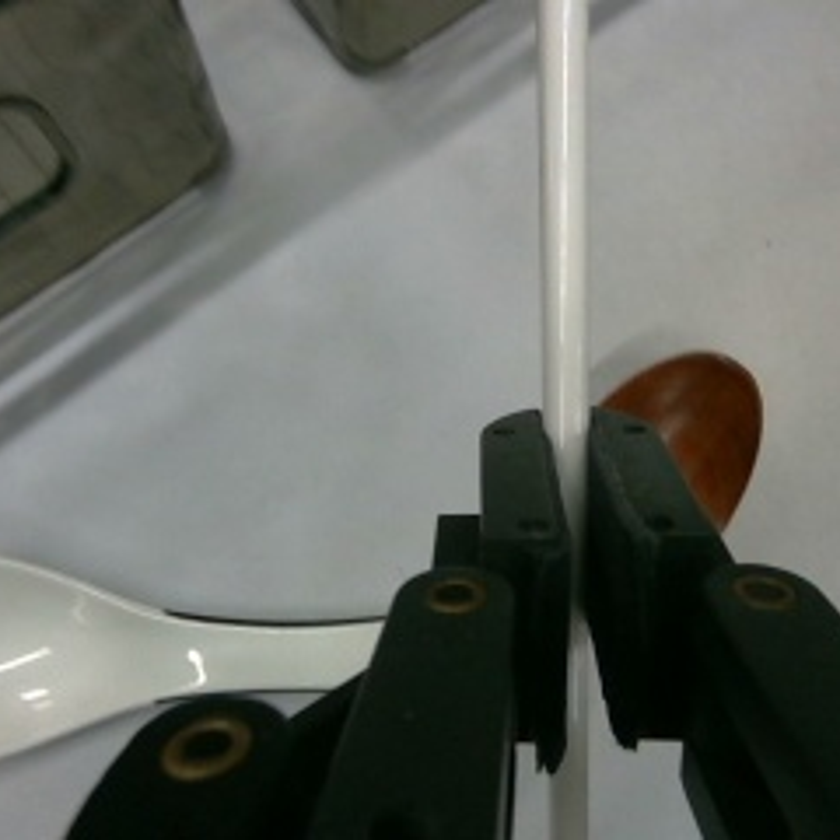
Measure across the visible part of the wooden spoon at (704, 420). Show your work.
Actual size: about 3.3 cm
Opposite edges: (654, 365), (751, 471)
Size in the image = sqrt((751 - 654)^2 + (471 - 365)^2) = 144 px
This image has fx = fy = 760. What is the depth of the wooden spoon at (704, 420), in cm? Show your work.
Depth = focal length * actual size / size in the image = 760 * 3.3 / 144 = 17.4 cm
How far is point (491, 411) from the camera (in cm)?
18.5
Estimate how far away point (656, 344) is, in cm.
19.3
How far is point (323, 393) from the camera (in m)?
0.180
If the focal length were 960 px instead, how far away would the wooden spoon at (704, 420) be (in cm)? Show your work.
Depth = focal length * actual size / size in the image = 960 * 3.3 / 144 = 22.0 cm
